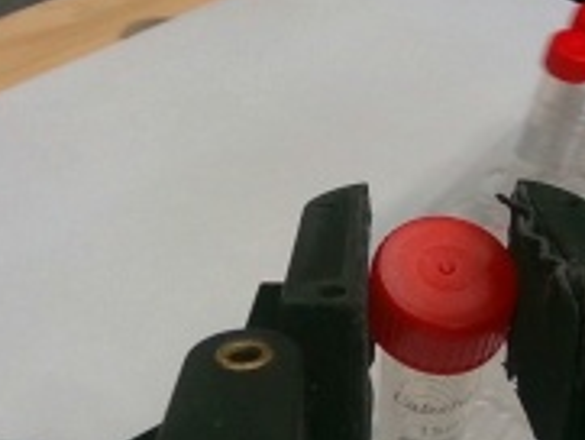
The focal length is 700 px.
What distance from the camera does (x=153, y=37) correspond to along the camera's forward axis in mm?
460

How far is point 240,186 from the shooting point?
372mm

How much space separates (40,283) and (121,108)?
12.5 cm

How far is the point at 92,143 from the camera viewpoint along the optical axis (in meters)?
0.39

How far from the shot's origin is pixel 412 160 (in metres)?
0.39

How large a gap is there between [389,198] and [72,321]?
165 millimetres

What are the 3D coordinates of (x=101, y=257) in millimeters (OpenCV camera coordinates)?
(-87, 17, 337)

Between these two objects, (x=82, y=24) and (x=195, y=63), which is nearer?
(x=195, y=63)

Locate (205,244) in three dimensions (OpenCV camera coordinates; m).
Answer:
(-0.041, 0.012, 0.345)

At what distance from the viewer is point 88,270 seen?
33.2 centimetres

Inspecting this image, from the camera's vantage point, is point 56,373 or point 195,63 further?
point 195,63

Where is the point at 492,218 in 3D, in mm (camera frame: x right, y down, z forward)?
(79, -1, 268)

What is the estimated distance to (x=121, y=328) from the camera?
0.31m

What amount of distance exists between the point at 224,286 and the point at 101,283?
0.178 feet

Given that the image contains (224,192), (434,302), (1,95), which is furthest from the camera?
(1,95)

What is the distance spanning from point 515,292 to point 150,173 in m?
0.31

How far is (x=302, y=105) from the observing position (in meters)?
0.42

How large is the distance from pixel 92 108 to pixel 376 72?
0.17 meters

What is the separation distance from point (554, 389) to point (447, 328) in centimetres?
1.5

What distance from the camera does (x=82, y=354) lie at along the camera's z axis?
30.2 cm

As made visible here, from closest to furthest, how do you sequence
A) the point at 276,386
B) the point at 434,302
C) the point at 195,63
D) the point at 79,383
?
the point at 276,386
the point at 434,302
the point at 79,383
the point at 195,63

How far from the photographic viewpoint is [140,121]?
40.4 cm

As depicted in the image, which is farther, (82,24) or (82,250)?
(82,24)
